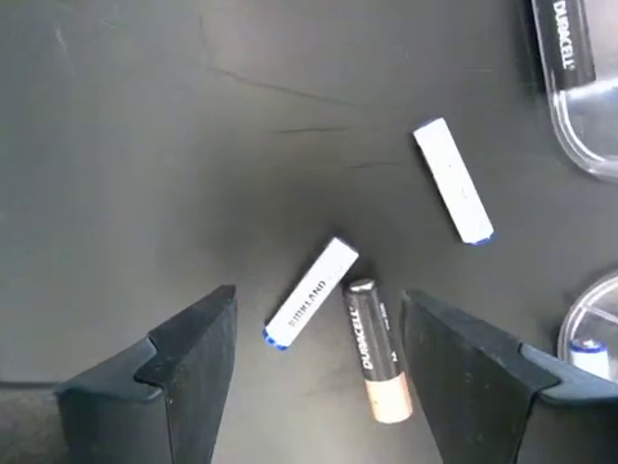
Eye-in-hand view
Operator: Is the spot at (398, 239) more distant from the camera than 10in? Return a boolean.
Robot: false
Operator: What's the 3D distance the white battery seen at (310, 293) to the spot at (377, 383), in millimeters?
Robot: approximately 41mm
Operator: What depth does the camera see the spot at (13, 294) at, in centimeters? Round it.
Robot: approximately 15cm
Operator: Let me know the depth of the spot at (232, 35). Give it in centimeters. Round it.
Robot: approximately 14cm
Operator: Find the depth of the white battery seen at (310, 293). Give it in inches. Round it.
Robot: approximately 6in
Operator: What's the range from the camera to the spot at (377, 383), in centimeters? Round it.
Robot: approximately 15cm
